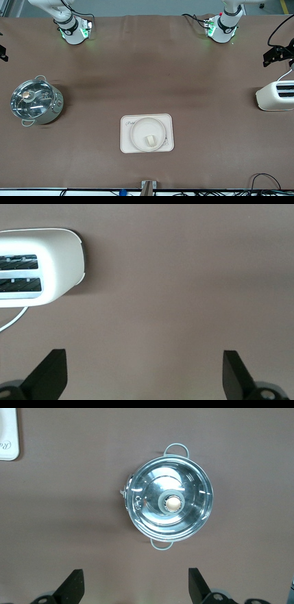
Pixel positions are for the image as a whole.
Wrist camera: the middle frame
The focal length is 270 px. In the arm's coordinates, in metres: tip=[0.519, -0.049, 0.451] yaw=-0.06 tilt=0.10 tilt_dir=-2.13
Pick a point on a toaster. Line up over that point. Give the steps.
Toaster: at (11, 273)
Where the gripper would land: (166, 257)
Offset right in the picture ≈ -0.279 m
Offset up in the picture ≈ -0.004 m
Picture right, in the arm's axes = (cos(yaw), sin(yaw)) = (cos(-0.06), sin(-0.06)) = (0.998, -0.060)
Picture up, in the arm's axes = (-sin(yaw), cos(yaw)) = (0.060, 0.998)
Move = offset right × picture right + offset up × picture up = -0.279 × (0.998, -0.060) + (-0.004) × (0.060, 0.998) = (-0.279, 0.013) m
New position = tip + move = (0.519, -0.049) + (-0.279, 0.013) = (0.240, -0.036) m
Length of the move = √((-0.279)² + 0.013²) = 0.279 m
Lined up already (within 0.02 m)? 0.279 ≥ 0.02, so no
